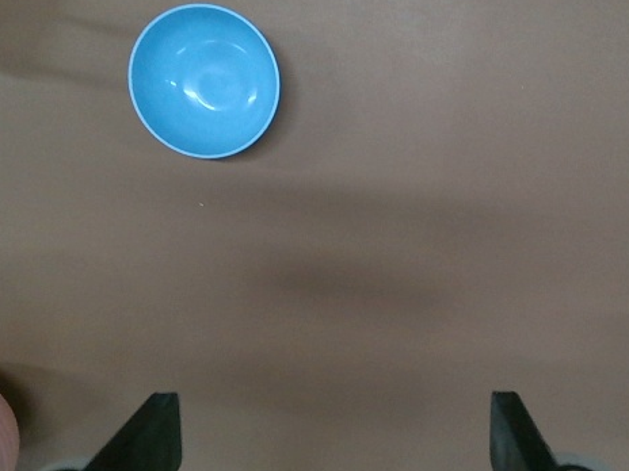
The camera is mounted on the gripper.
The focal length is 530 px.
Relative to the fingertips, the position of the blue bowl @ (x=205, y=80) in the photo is higher.
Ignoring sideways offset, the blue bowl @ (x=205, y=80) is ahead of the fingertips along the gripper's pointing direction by 35.2 cm.
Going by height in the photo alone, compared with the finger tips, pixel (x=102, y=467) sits lower.
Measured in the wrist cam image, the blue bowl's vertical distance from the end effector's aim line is 15.1 cm up.
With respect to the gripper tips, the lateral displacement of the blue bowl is 14.9 cm left.
